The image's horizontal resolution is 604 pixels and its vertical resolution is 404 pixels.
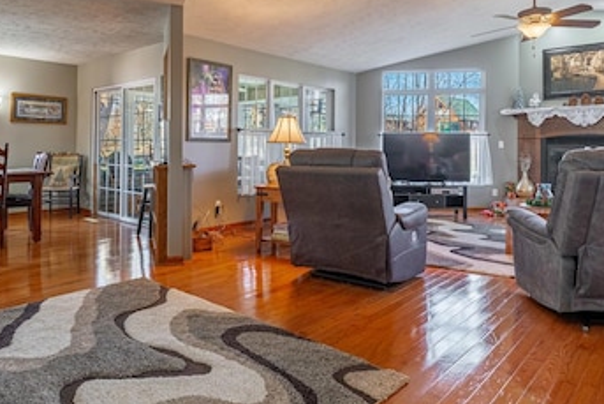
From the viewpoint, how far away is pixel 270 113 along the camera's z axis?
6.68 metres

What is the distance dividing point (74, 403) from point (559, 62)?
770 centimetres

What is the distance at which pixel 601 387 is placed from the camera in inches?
91.2

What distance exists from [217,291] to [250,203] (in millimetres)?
3092

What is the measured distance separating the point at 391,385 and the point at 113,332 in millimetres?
1533

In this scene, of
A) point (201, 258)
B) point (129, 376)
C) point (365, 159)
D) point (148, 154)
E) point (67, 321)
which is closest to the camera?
point (129, 376)

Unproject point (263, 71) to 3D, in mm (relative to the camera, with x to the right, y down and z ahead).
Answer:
(-571, -1875, 6420)

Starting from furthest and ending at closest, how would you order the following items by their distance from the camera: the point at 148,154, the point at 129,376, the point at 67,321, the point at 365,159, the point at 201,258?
the point at 148,154, the point at 201,258, the point at 365,159, the point at 67,321, the point at 129,376

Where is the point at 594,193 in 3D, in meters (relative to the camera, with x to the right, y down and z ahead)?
(1.61, -0.07, 2.75)

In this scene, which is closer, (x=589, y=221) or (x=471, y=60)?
(x=589, y=221)

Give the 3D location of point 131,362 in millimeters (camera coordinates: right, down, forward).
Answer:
(-840, 759, 2340)

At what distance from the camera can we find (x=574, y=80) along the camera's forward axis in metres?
7.11

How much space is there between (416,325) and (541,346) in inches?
25.4

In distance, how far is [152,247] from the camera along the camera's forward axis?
4.73m

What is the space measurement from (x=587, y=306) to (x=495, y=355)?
2.63 ft

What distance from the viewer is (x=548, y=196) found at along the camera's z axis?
14.6 ft

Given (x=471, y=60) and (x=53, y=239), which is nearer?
(x=53, y=239)

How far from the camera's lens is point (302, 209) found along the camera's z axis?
3.74m

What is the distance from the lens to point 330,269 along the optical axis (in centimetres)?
380

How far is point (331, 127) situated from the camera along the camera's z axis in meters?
8.14

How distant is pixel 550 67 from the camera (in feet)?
23.9

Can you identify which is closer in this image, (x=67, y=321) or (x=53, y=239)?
(x=67, y=321)

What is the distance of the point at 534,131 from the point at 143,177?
5.86 m
